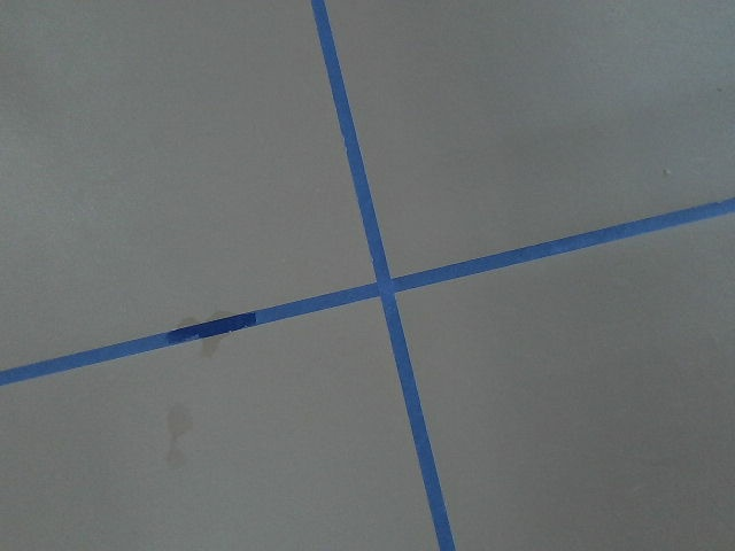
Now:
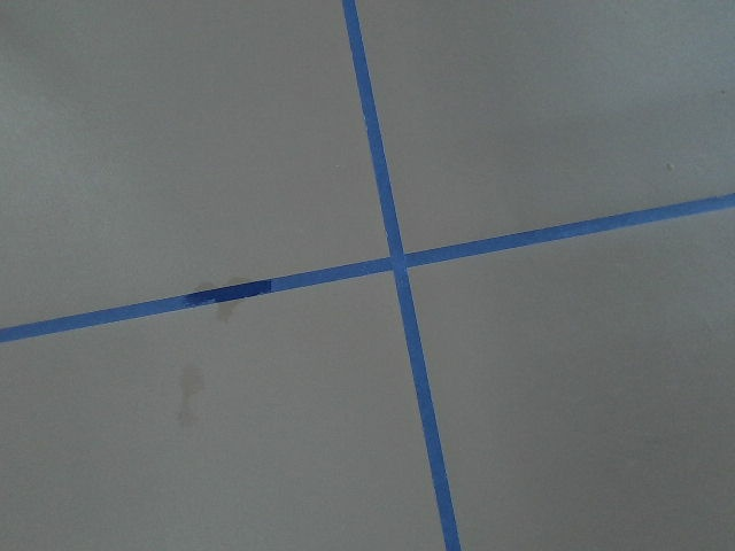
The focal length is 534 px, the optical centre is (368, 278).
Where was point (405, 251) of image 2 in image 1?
[392, 276]
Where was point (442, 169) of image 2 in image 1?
[427, 187]
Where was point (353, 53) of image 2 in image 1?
[328, 70]
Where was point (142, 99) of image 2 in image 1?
[114, 131]
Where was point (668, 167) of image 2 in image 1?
[665, 172]
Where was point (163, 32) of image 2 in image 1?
[132, 60]
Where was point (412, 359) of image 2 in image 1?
[404, 388]
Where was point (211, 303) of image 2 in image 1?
[195, 339]
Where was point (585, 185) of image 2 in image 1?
[577, 197]
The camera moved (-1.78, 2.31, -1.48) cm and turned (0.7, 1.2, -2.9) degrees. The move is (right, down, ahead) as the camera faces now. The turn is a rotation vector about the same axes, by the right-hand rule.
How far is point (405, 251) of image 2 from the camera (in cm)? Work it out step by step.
In image 1: (392, 276)
Lens distortion: small
Without the rotation = (392, 276) rotated by (-0.7, -1.2, 2.9) degrees = (381, 283)
Disparity in y = 283 − 251 = 32 px
Pixels from centre = 283 − 278 = 5 px
Depth = (focal length × move down − pixels from centre × move ahead) ÷ disparity = (534 × 2.31 − 5 × (-1.48)) ÷ 32 = (1233.54 − (-7.4)) ÷ 32 = 1240.94 ÷ 32 = 38.8 cm
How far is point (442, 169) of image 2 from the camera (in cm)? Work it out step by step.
In image 1: (427, 187)
Lens distortion: small
Without the rotation = (427, 187) rotated by (-0.7, -1.2, 2.9) degrees = (420, 197)
Disparity in y = 197 − 169 = 28 px
Pixels from centre = 197 − 278 = -81 px
Depth = (focal length × move down − pixels from centre × move ahead) ÷ disparity = (534 × 2.31 − (-81) × (-1.48)) ÷ 28 = (1233.54 − 119.88) ÷ 28 = 1113.66 ÷ 28 = 39.8 cm
